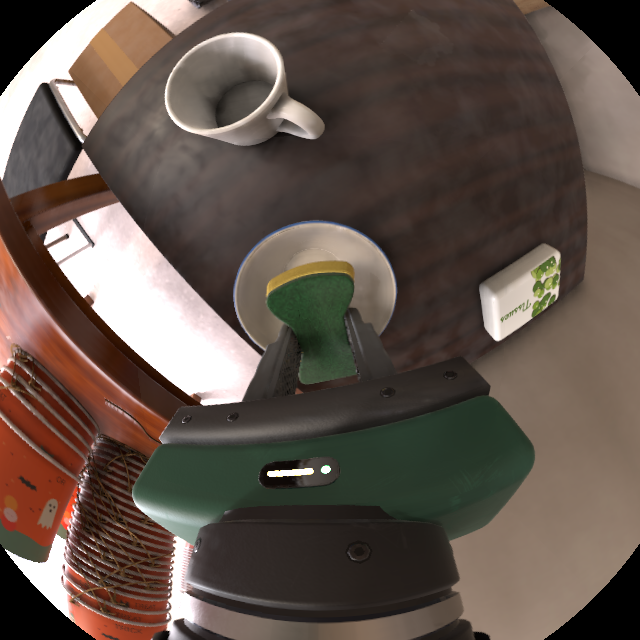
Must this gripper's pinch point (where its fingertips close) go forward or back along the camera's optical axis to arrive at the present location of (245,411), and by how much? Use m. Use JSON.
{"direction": "back", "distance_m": 0.114}

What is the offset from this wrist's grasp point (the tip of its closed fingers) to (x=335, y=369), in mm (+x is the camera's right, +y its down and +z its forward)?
(11, 35, 10)

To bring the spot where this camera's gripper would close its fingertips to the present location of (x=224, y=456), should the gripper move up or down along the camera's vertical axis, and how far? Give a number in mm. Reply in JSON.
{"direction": "down", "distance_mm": 30}

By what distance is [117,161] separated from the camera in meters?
0.15

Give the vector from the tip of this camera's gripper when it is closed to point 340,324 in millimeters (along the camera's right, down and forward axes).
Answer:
(12, -4, -24)

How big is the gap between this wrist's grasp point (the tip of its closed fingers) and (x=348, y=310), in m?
0.03

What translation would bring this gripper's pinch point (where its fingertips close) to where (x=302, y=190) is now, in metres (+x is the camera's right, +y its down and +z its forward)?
(-0.019, -0.136, 0.025)

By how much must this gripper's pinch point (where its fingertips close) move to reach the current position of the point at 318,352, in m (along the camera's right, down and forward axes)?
(-0.003, 0.018, -0.005)

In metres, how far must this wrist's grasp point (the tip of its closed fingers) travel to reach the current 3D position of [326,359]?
0.03

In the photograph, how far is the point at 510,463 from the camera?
0.03 m

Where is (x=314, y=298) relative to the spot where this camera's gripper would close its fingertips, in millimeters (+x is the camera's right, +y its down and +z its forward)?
(-6, -21, -32)

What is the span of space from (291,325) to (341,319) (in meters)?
0.03

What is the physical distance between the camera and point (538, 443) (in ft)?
0.70

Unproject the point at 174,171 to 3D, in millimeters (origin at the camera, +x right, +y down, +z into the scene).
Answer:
(-154, -157, 181)

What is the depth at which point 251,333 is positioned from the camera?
0.738ft

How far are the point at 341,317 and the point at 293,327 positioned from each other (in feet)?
0.11

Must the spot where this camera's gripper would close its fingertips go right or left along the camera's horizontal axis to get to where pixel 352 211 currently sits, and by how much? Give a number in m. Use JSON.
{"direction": "right", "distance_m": 0.032}

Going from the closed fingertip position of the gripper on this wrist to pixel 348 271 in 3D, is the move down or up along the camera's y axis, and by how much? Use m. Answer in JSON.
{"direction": "up", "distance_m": 0.039}

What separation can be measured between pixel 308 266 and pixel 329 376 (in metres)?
0.10

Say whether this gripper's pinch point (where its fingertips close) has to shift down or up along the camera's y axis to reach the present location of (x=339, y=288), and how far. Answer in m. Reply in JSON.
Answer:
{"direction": "up", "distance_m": 0.027}
